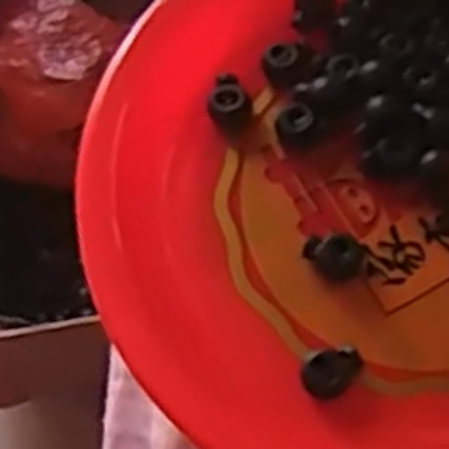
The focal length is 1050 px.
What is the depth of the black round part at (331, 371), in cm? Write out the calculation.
Edges: (299, 372), (361, 372)
True size ≈ 2.2 cm
Size in the image = 361 − 299 = 62 px
Depth = focal length × true size ÷ size in the image = 1050 × 2.2 ÷ 62 = 37.3 cm
